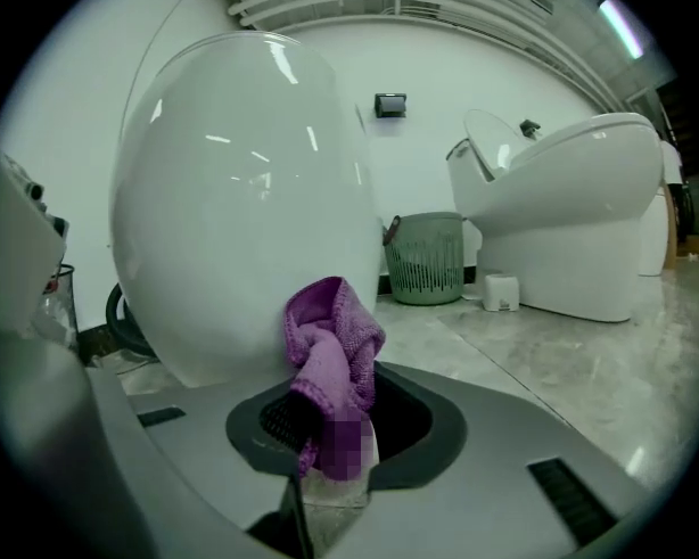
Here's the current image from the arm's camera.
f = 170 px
Prompt: Where along the depth axis is the green basket near 426,257, counting from the camera? Use a full sentence.
Response: From the lens, the green basket near 426,257 is about 54.6 cm away.

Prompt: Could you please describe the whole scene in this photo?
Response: This is a wide-angle view of a room with glossy white toilet-like fixtures, pale walls and a shiny tiled floor. A purple cloth is at the gripper in the foreground, and a green slatted basket stands by the wall. Pipes run along the ceiling, and a bright light is visible at the upper right.

Prompt: I need to know if the spot at pixel 364,360 is closer than 6 cm to the camera.
Response: No.

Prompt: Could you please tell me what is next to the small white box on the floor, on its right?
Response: A white toilet

Prompt: How far is the spot at pixel 468,362 from me, looking through this camera? Use a full sentence.
Response: Judging by eye, the spot at pixel 468,362 is 23.4 cm from the camera.

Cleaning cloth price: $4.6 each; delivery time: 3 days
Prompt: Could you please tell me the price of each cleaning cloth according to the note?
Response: Each cleaning cloth costs $4.6.

Prompt: Length of the straight line joining the green basket near 426,257 and the spot at pixel 502,311? Use a full sentence.
Response: The spot at pixel 502,311 lies at a distance from the green basket near 426,257 of about 28.8 cm.

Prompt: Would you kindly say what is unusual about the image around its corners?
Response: Dark, rounded fisheye vignetting

